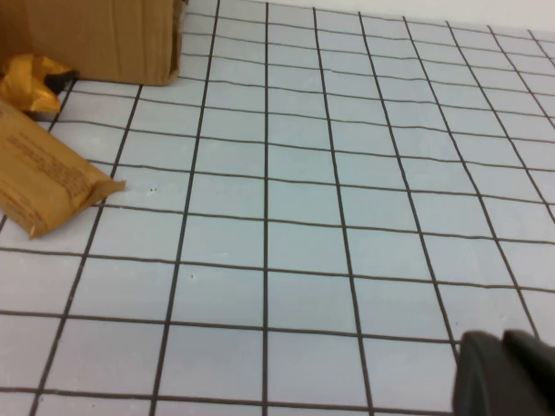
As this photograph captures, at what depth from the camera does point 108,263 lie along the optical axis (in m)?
0.298

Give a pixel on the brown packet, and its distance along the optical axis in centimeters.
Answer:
[35, 175], 30.8 centimeters

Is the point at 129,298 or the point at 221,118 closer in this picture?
the point at 129,298

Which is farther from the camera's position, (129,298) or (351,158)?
(351,158)

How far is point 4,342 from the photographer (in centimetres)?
25.6

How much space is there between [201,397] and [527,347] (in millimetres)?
179

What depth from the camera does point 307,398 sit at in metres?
0.258

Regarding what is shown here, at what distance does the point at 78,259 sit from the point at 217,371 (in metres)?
0.100

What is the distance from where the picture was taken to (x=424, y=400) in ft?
0.877

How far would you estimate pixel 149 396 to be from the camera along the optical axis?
0.248 metres

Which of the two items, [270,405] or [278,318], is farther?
[278,318]

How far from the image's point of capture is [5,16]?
0.375 meters

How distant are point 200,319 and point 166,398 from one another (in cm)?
4.5

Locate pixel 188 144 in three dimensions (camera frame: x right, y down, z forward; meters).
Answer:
(-0.061, -0.044, 0.383)

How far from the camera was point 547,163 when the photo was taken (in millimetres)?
434

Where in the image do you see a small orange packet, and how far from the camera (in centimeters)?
[30,80], 35.8 centimeters

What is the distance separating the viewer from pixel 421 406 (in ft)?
0.868

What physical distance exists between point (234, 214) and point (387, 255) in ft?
0.318

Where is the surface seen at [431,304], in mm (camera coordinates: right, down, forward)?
(87, 55, 312)
